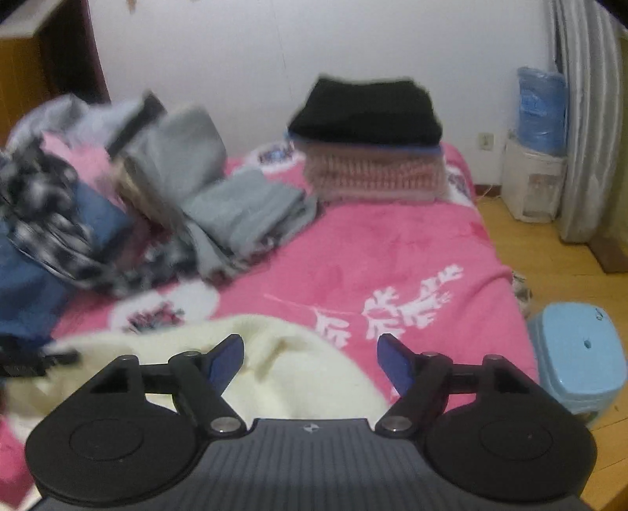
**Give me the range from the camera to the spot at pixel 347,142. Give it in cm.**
By my estimate, the spot at pixel 347,142 is 41.5 cm from the camera.

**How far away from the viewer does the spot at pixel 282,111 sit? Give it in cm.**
The spot at pixel 282,111 is at a depth of 138.2 cm.

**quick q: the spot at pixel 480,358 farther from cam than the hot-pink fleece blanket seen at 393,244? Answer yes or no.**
No

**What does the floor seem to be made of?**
The floor seems to be made of wood.

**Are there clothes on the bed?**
Yes, there are clothes on the bed.

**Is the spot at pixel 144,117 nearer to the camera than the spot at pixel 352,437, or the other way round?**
Of the spot at pixel 352,437 and the spot at pixel 144,117, nearest the camera position is the spot at pixel 352,437.

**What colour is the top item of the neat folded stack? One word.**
Black

